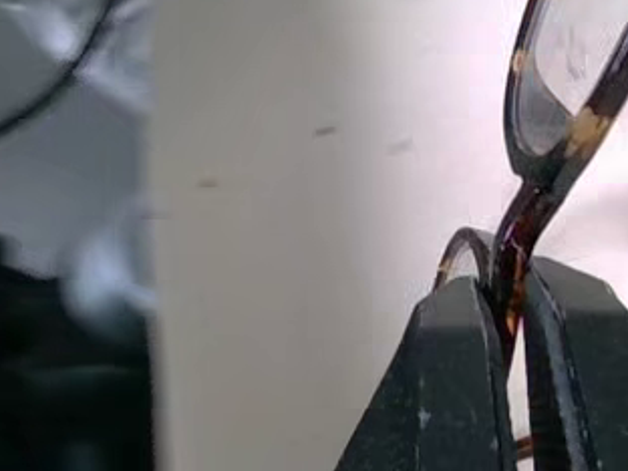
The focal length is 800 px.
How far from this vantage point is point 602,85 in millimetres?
92

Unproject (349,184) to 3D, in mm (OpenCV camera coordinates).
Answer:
(9, -13, 197)

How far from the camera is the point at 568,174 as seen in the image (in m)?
0.098

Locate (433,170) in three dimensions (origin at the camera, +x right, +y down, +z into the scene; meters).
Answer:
(0.028, -0.015, 0.180)

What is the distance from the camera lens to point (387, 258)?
0.181 metres

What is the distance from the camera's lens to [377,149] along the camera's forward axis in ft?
0.637

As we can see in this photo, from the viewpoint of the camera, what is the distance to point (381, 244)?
184 millimetres

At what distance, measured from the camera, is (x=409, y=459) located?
0.215ft

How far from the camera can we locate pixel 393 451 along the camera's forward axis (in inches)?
2.63

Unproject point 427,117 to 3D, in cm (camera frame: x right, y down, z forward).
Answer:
(2.7, -2.8, 18.7)

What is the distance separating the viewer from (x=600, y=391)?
0.067 m

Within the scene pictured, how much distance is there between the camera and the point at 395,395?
7.3 centimetres
